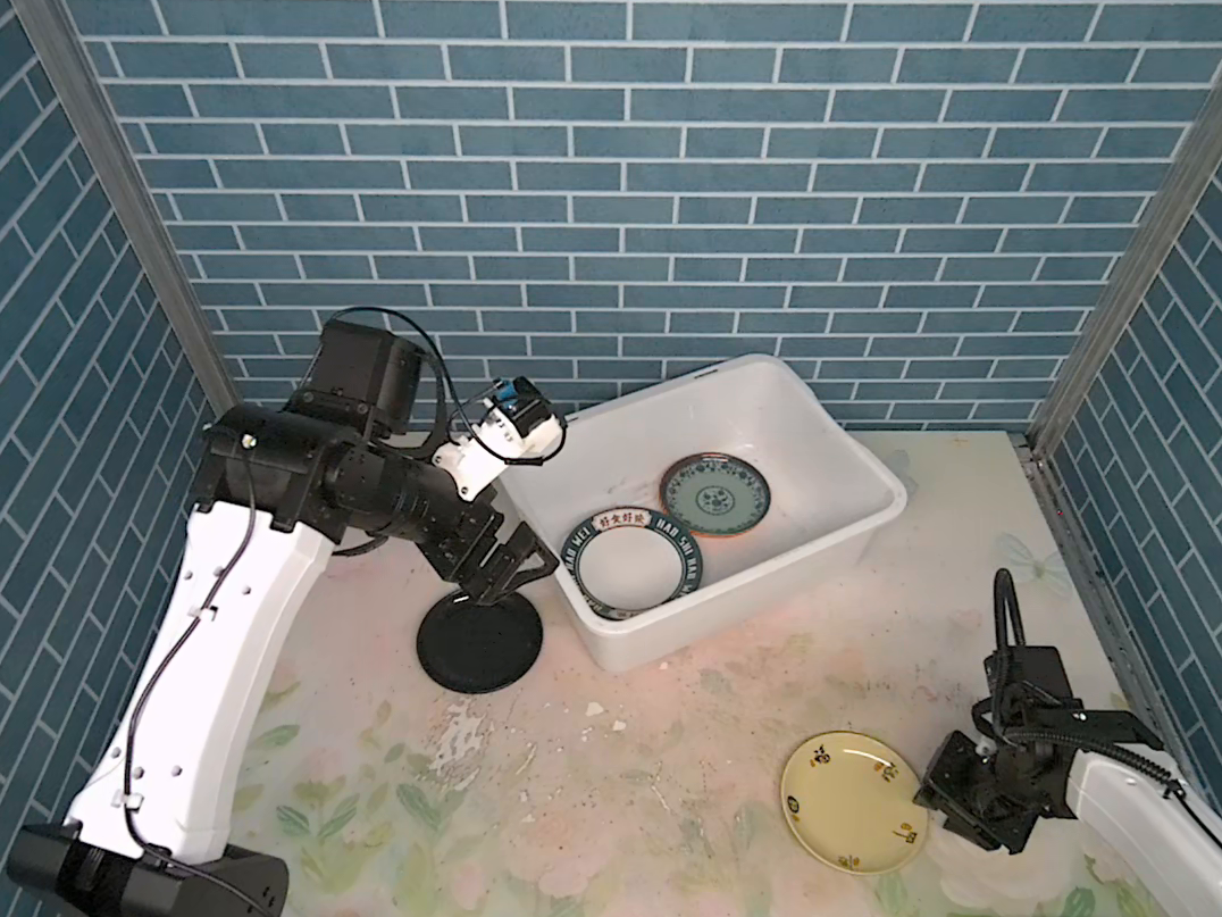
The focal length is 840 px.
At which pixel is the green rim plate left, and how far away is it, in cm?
(627, 564), 106.8 cm
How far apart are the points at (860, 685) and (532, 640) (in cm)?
39.2
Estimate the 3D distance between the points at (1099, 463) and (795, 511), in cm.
42.6
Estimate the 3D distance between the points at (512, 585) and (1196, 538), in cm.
81.7
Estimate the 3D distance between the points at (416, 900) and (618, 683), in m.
0.312
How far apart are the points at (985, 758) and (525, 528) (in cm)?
47.3
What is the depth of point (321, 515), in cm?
46.7
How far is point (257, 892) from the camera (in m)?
0.460
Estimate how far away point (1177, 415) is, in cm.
98.8
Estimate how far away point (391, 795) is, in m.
0.897
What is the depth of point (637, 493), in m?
1.160
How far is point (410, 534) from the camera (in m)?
0.582
